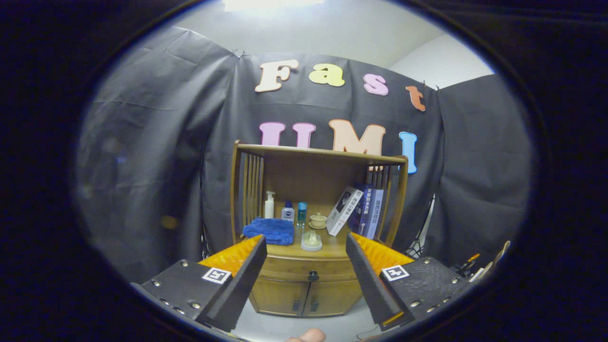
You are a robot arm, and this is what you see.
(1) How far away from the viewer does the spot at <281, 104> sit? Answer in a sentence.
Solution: From the look of it, the spot at <281, 104> is 82.3 cm from the camera.
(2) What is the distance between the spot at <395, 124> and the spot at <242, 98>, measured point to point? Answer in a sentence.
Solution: The real-world distance between the spot at <395, 124> and the spot at <242, 98> is approximately 100.7 cm.
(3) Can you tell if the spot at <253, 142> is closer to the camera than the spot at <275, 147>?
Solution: no
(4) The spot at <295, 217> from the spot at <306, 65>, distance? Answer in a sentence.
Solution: The estimated distance from the spot at <306, 65> to the spot at <295, 217> is 115.5 cm.
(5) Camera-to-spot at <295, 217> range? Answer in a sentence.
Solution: Along the camera's viewing axis, the spot at <295, 217> is 77.0 cm out.
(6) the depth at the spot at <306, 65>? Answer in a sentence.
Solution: Measured from the camera, the spot at <306, 65> is 83.4 cm away.
